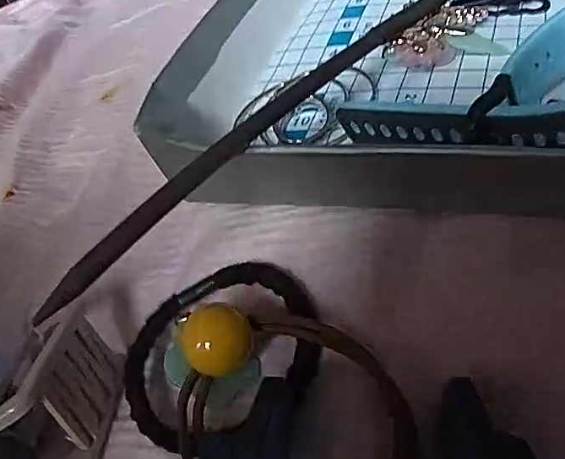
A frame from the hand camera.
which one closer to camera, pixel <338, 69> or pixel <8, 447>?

pixel <8, 447>

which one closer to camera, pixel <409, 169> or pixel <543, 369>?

pixel <543, 369>

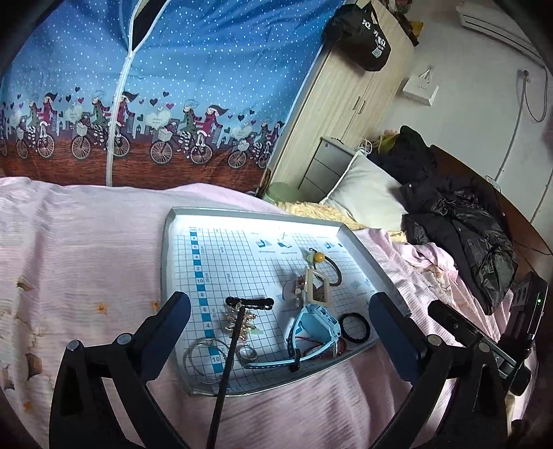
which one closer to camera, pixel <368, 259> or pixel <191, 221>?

pixel <191, 221>

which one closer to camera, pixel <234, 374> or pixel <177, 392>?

pixel <177, 392>

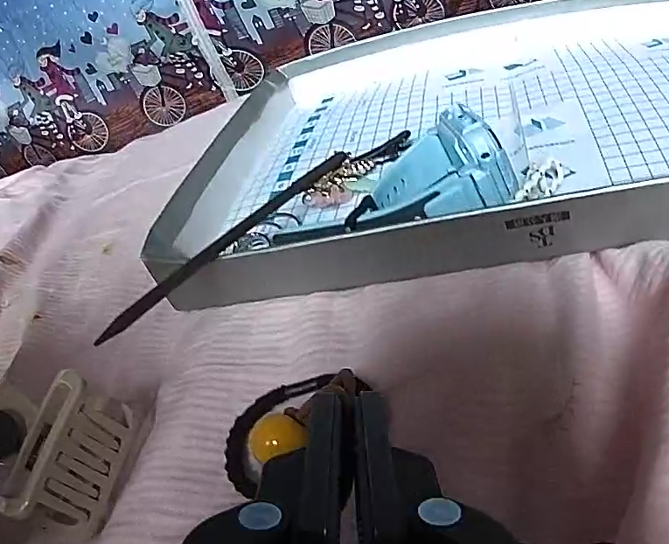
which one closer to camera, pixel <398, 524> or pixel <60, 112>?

pixel <398, 524>

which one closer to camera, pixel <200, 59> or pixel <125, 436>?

pixel <125, 436>

